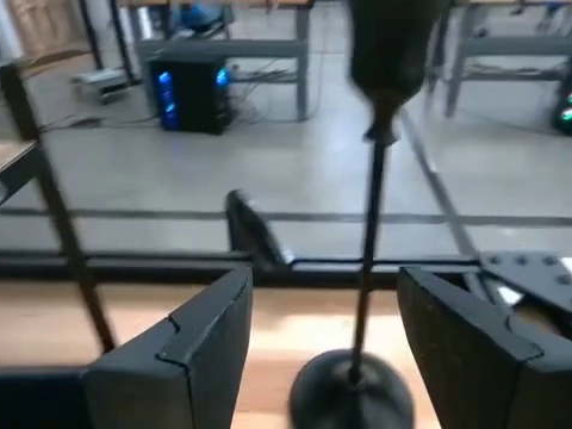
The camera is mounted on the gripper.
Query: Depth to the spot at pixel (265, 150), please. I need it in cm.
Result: ~248.6 centimetres
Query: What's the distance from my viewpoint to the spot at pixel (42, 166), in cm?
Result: ~17.2 centimetres
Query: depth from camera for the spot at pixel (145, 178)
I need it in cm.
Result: ~220.6 centimetres
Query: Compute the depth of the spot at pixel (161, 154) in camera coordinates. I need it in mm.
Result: ~2454 millimetres
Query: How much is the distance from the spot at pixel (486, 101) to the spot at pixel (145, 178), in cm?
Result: ~278.6 centimetres
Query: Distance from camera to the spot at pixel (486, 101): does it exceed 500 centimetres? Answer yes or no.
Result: no
